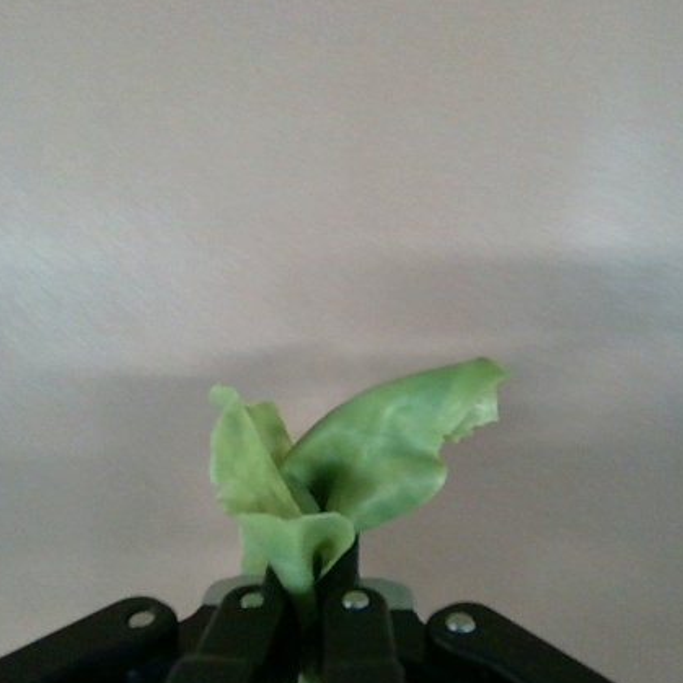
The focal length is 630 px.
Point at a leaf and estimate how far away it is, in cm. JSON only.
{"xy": [370, 465], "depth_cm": 14.2}
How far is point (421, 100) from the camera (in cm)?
23.1
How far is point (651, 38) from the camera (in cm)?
23.3
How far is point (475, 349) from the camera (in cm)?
24.0
